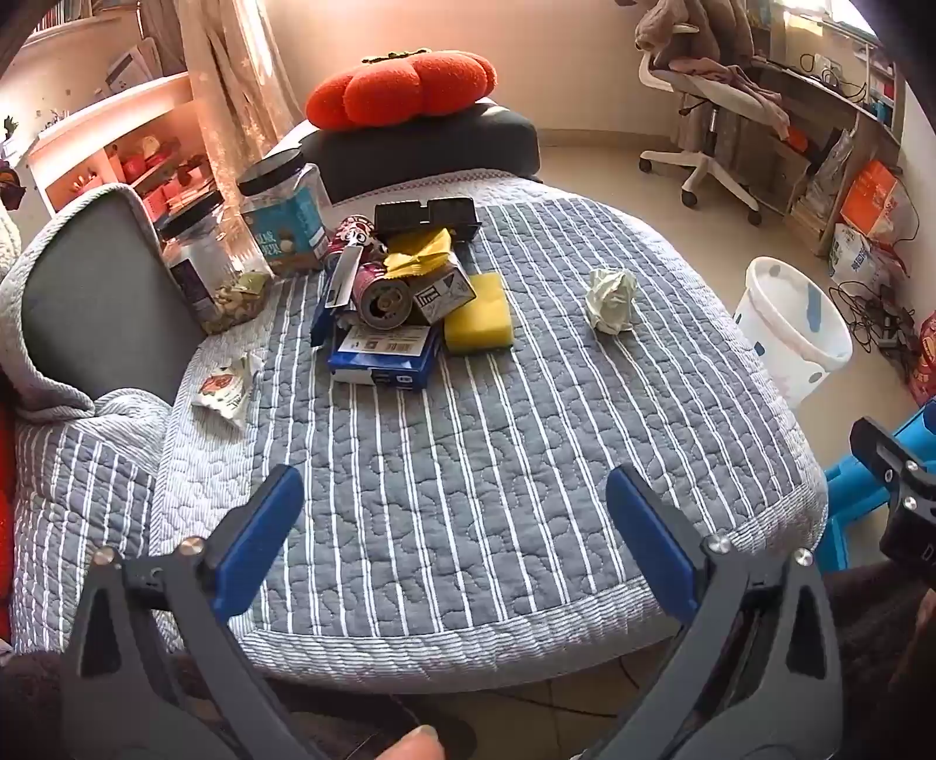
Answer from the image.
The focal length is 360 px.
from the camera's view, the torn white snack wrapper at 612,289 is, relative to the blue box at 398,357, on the right.
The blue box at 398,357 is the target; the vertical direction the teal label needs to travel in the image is down.
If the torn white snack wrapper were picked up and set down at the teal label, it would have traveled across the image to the left.
